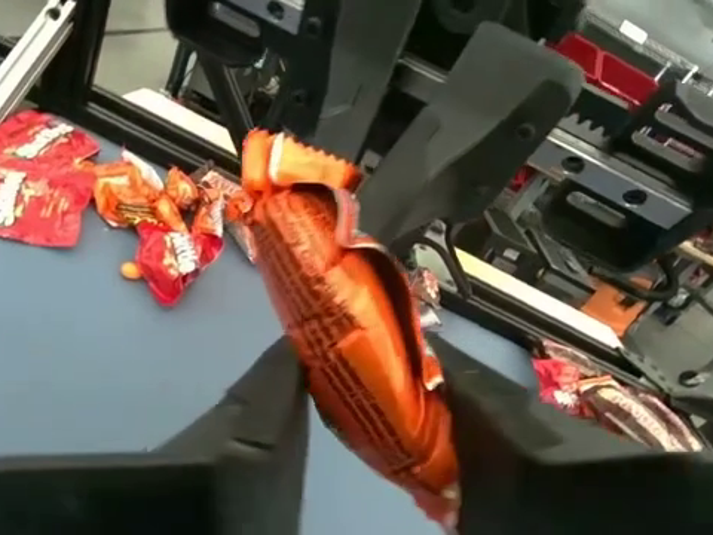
> Looking at this photo, is point [707, 211] or point [61, 352] farther from where the picture was taken?
Point [61, 352]
> Looking at this photo, is point [274, 471] or point [649, 82] farther from where the picture was taken?
Point [649, 82]
> Looking at this photo, is point [73, 98] or point [600, 174] farther from where the picture was taken?
Point [73, 98]
> I'm checking: point [285, 467] further than 11 centimetres from the camera?
No
> Please determine how far apart point [61, 352] and point [285, 467] are. No need to be exact. Say it as you would aloud.
Twenty-three centimetres
